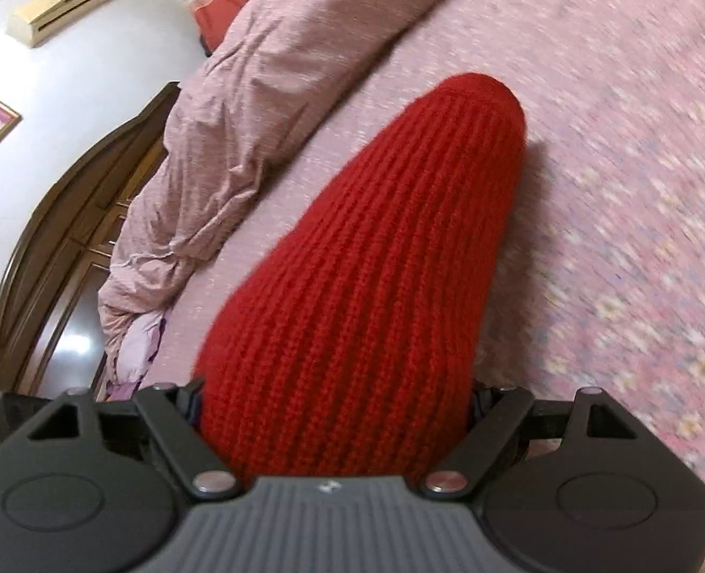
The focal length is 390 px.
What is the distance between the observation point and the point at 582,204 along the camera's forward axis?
6.50 inches

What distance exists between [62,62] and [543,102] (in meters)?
2.484

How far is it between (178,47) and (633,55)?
9.164 feet

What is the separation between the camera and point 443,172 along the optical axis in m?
0.127

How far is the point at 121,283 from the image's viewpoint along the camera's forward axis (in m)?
1.024

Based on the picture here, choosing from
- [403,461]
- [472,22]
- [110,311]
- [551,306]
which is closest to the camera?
[403,461]

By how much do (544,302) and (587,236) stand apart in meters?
0.036

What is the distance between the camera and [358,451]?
0.083m

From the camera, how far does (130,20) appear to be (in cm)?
192.3

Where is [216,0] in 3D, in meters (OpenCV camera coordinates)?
(-0.887, -1.908, 2.022)

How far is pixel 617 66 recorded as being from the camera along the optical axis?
6.60 inches

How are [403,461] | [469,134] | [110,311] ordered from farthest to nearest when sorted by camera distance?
1. [110,311]
2. [469,134]
3. [403,461]

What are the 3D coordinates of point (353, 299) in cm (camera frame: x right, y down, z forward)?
(0.0, 0.3, 9.7)

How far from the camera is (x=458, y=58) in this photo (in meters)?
0.344

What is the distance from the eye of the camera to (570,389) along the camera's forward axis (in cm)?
13.6

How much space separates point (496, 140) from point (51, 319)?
1.621 metres

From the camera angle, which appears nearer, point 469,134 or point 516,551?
point 516,551

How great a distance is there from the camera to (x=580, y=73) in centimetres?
19.3

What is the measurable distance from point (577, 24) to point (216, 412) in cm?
32.3

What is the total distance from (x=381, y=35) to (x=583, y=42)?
1.244 feet

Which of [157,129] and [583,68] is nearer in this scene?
[583,68]

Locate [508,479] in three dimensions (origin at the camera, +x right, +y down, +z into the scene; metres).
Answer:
(0.026, 0.032, 0.056)

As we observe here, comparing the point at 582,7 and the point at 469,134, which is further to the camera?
the point at 582,7
